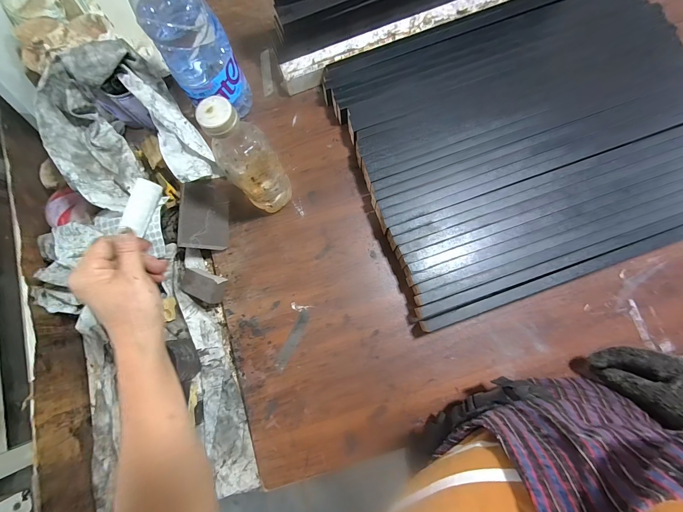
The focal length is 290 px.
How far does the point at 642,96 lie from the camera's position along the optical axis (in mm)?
471

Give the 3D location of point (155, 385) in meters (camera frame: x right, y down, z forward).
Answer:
(-0.183, 0.127, 0.287)

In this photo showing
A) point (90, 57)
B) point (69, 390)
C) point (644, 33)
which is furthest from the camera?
point (644, 33)

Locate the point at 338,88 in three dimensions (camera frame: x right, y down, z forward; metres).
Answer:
(-0.005, -0.281, 0.490)

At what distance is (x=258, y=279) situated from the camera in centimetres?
48.0

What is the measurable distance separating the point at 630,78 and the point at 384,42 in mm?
408

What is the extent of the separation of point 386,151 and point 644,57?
454 mm

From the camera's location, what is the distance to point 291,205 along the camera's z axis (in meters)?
0.503

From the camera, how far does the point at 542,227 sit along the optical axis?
1.418ft

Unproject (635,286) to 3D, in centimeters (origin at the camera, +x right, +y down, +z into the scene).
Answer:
(44.8, 4.7, 44.5)

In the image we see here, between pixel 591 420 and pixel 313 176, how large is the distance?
0.473 m

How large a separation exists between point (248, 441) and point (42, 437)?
256mm

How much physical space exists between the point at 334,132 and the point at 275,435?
50.3 centimetres

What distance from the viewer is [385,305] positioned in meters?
0.460

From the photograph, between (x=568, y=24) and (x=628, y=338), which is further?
(x=568, y=24)

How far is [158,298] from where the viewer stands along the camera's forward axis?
1.001 ft

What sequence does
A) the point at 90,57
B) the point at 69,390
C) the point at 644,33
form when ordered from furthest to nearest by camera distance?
1. the point at 644,33
2. the point at 69,390
3. the point at 90,57

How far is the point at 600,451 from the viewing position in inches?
7.98

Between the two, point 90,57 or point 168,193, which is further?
point 168,193

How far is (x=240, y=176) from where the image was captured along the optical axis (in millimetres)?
370

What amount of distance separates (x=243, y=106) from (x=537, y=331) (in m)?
0.615

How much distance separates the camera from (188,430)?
30.1cm

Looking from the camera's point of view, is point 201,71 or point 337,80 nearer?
point 201,71
